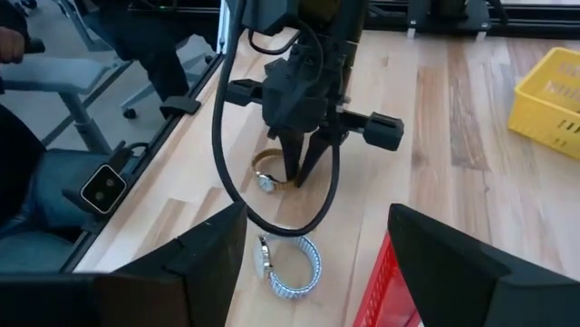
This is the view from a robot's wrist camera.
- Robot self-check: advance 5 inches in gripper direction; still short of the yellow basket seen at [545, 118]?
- Yes.
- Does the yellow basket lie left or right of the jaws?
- Right.
